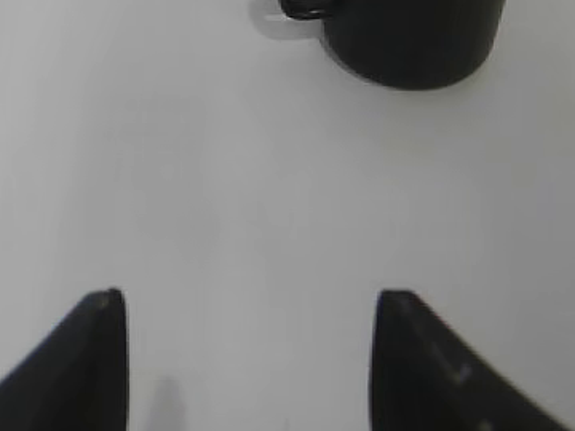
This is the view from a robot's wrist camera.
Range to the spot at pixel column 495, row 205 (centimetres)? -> 36.3 cm
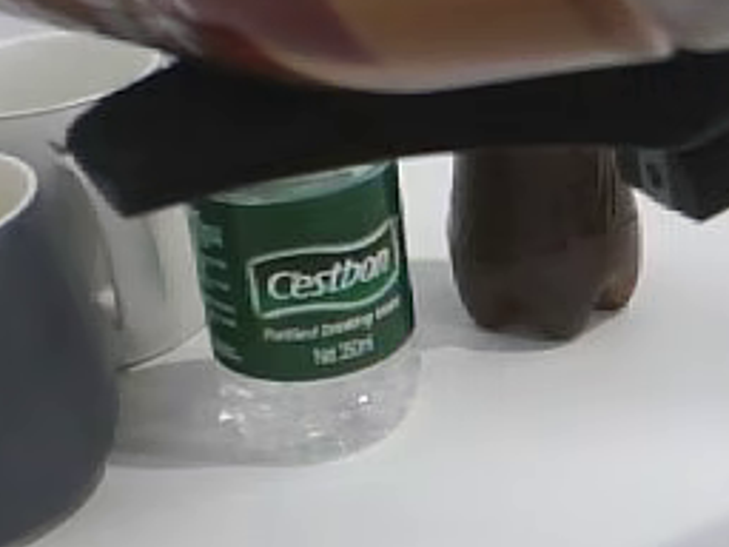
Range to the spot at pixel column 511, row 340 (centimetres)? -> 43.8 cm
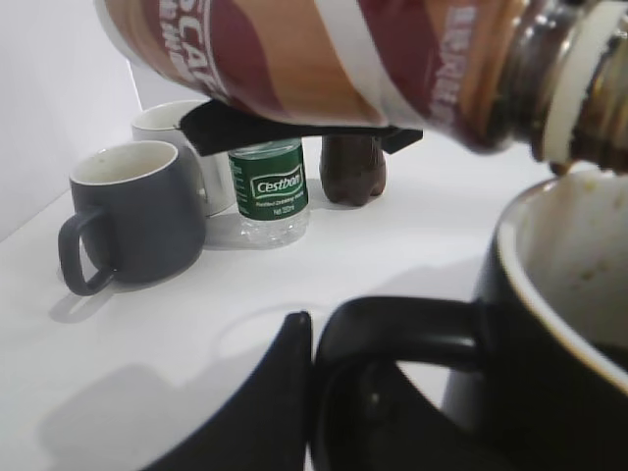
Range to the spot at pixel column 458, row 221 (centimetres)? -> 40.0 cm
